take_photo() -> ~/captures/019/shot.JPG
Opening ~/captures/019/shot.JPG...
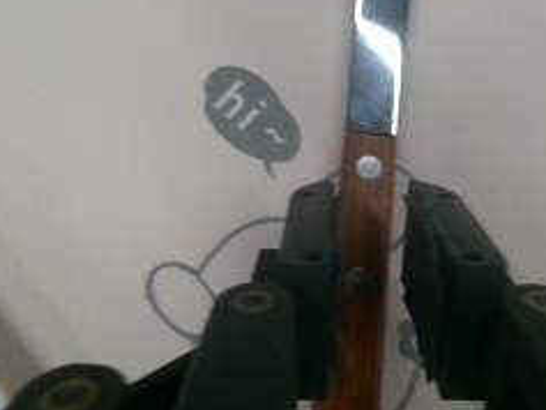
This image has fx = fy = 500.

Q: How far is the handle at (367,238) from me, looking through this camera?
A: The photo places the handle at (367,238) at a depth of 10.2 cm.
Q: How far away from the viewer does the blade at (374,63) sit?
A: The camera is separated from the blade at (374,63) by 12.0 cm.
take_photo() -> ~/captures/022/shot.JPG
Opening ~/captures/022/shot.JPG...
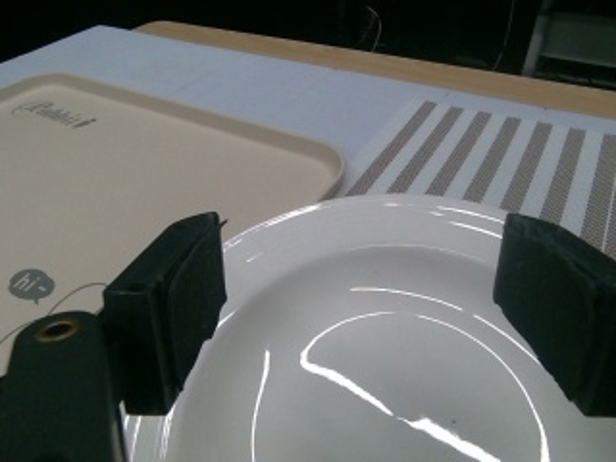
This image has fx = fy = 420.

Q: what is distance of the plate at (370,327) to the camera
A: From the viewpoint of this photo, the plate at (370,327) is 18.8 cm away.
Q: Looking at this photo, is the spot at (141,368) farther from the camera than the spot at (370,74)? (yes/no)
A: No.
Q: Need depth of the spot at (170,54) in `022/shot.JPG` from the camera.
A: The distance between the camera and the spot at (170,54) in `022/shot.JPG` comes out to 49.3 cm.
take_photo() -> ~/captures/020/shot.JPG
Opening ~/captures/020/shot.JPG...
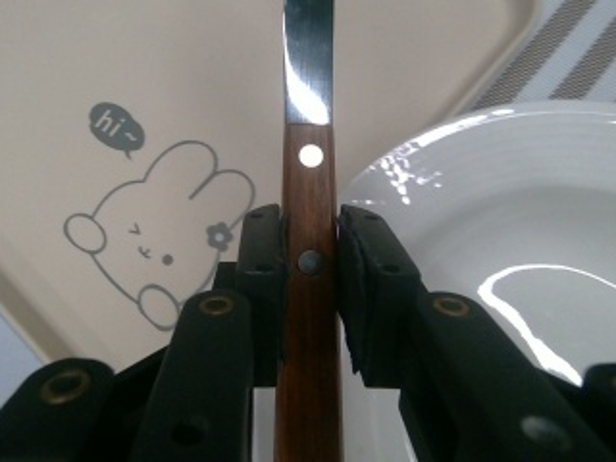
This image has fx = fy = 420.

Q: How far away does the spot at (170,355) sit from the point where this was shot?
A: Measured from the camera, the spot at (170,355) is 5.9 cm away.
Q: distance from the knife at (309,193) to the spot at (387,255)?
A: A string stretched from the knife at (309,193) to the spot at (387,255) would measure 2.5 cm.
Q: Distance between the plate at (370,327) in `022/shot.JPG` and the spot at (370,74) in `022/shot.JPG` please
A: The straight-line distance between the plate at (370,327) in `022/shot.JPG` and the spot at (370,74) in `022/shot.JPG` is 32.8 cm.
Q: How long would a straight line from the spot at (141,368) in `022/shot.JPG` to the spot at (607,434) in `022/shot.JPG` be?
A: Straight-line distance, the spot at (141,368) in `022/shot.JPG` to the spot at (607,434) in `022/shot.JPG`: 14.0 cm.
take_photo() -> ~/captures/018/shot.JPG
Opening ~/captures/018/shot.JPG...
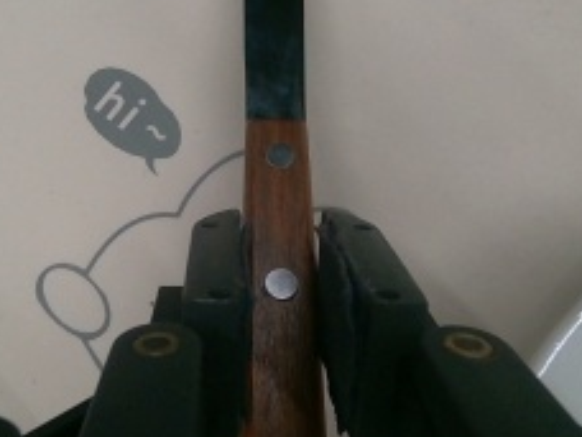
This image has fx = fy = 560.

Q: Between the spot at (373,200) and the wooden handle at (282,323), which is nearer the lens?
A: Between the wooden handle at (282,323) and the spot at (373,200), the lens is nearest to the wooden handle at (282,323).
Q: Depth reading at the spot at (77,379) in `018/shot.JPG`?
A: Relative to the camera, the spot at (77,379) in `018/shot.JPG` sits at a depth of 12.8 cm.
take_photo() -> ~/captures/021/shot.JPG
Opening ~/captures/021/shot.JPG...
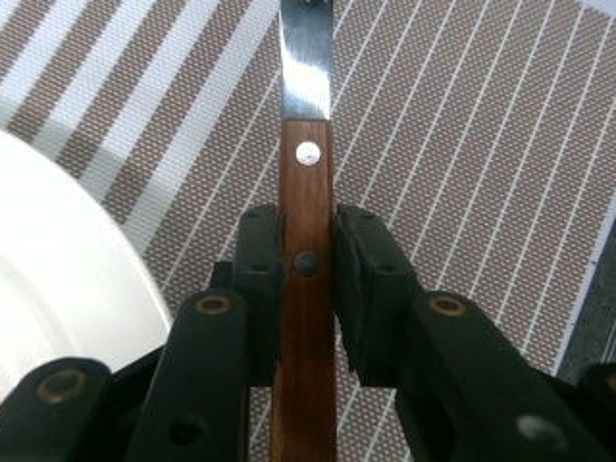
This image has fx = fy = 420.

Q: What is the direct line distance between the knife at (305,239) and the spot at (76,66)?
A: The direct distance between the knife at (305,239) and the spot at (76,66) works out to 12.2 cm.
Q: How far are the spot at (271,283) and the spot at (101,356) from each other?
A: The straight-line distance between the spot at (271,283) and the spot at (101,356) is 6.5 cm.
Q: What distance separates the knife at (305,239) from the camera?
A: The distance between the lens and the knife at (305,239) is 9.8 cm.
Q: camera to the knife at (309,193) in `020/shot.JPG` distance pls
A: The knife at (309,193) in `020/shot.JPG` lies at roughly 9.7 cm from the camera.
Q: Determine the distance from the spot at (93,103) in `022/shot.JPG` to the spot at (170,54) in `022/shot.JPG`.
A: The spot at (93,103) in `022/shot.JPG` and the spot at (170,54) in `022/shot.JPG` are 12.9 cm apart.
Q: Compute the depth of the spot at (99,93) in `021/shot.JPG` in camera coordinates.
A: The range from the camera to the spot at (99,93) in `021/shot.JPG` is 15.2 cm.
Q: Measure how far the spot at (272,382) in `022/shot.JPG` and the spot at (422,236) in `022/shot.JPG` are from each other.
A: The segment joining the spot at (272,382) in `022/shot.JPG` and the spot at (422,236) in `022/shot.JPG` has a length of 9.5 cm.
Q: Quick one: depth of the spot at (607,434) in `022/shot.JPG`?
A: The z-distance from the camera to the spot at (607,434) in `022/shot.JPG` is 12.7 cm.
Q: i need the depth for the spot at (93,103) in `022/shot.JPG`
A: Judging by eye, the spot at (93,103) in `022/shot.JPG` is 40.5 cm from the camera.
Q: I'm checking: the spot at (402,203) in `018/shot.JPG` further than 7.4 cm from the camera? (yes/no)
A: Yes.
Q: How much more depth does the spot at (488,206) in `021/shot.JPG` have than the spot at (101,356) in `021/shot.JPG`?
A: The distance from the camera to the spot at (488,206) in `021/shot.JPG` exceeds that to the spot at (101,356) in `021/shot.JPG` by 5.9 cm.
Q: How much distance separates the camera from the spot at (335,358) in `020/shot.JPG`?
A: The distance between the camera and the spot at (335,358) in `020/shot.JPG` comes out to 9.2 cm.
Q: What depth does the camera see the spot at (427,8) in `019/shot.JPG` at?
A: Seen from the camera, the spot at (427,8) in `019/shot.JPG` lies at a depth of 13.5 cm.
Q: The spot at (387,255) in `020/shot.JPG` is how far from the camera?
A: The spot at (387,255) in `020/shot.JPG` is at a depth of 8.3 cm.
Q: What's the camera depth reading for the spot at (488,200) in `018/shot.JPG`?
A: From where the picture was taken, the spot at (488,200) in `018/shot.JPG` is about 14.1 cm away.
